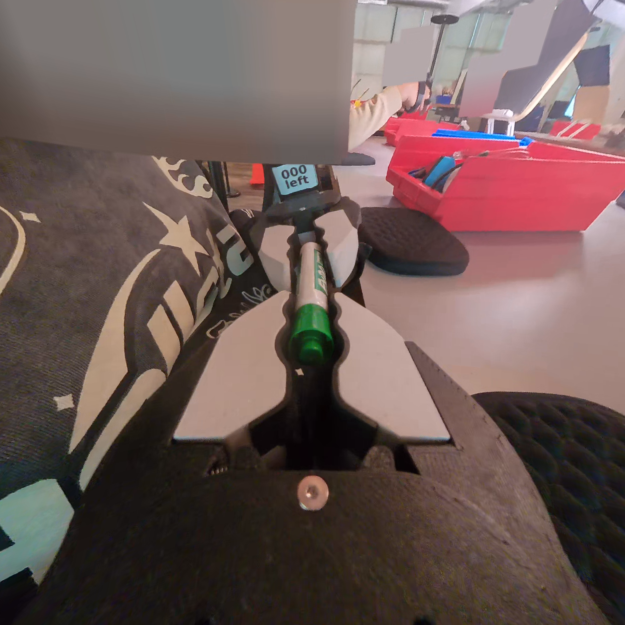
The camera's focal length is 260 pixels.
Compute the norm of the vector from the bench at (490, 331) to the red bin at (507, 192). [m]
0.249
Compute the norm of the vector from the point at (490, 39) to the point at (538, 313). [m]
6.876
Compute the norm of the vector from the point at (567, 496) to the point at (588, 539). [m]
0.016
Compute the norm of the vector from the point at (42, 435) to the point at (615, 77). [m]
5.561
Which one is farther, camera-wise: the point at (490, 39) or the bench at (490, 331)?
point at (490, 39)
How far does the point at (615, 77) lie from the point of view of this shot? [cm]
312.1
